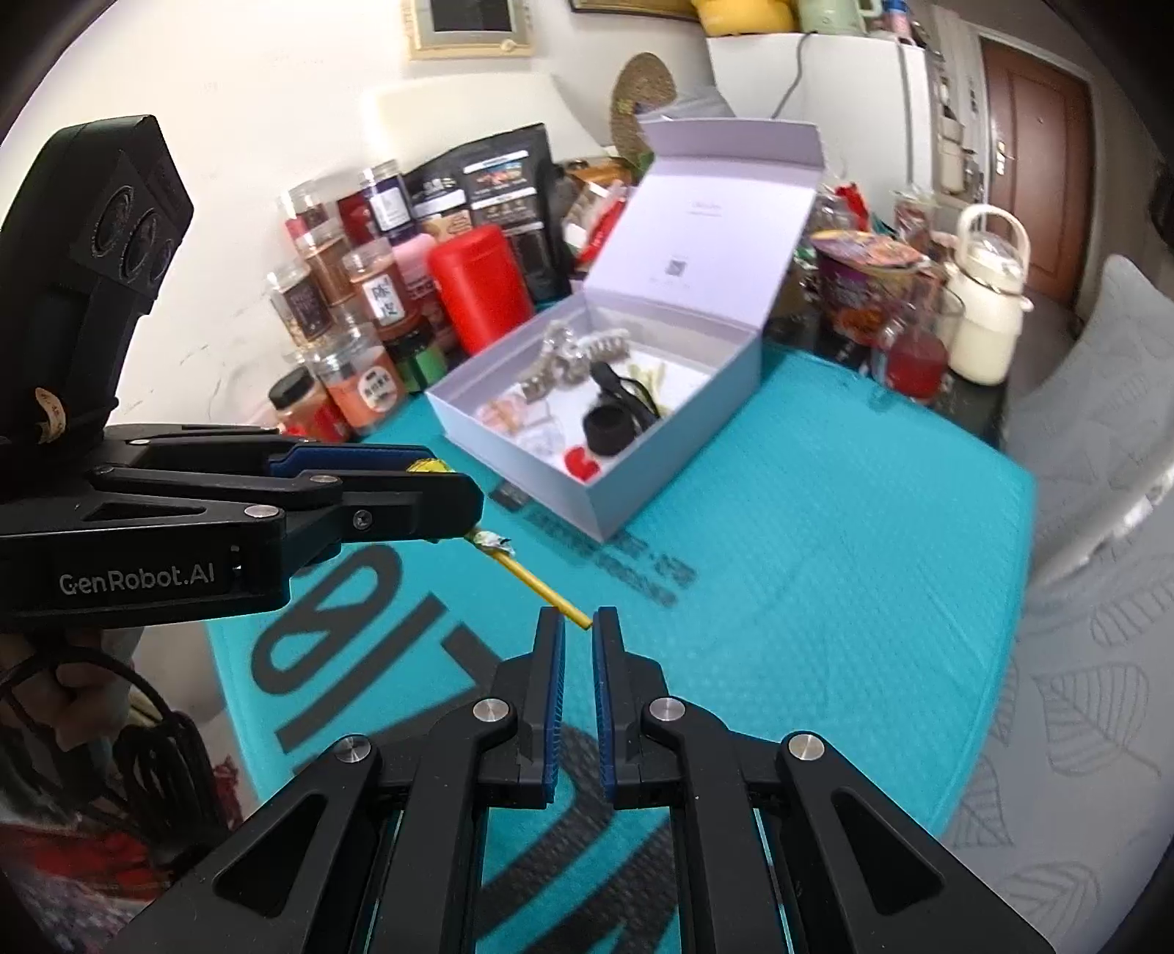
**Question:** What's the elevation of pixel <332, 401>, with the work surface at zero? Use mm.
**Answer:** 51 mm

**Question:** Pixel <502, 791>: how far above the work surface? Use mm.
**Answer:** 180 mm

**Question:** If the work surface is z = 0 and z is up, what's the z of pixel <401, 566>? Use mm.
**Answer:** 0 mm

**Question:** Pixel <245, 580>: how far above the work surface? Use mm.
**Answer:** 215 mm

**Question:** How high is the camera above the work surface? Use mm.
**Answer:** 258 mm

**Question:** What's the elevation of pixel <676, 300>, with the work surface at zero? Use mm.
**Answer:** 64 mm

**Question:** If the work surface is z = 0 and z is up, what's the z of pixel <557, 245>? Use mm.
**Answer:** 90 mm

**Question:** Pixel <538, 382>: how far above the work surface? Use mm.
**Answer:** 22 mm

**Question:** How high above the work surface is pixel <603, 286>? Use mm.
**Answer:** 63 mm

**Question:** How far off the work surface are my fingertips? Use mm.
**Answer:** 139 mm

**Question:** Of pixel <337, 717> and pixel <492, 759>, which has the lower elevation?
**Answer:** Pixel <337, 717>

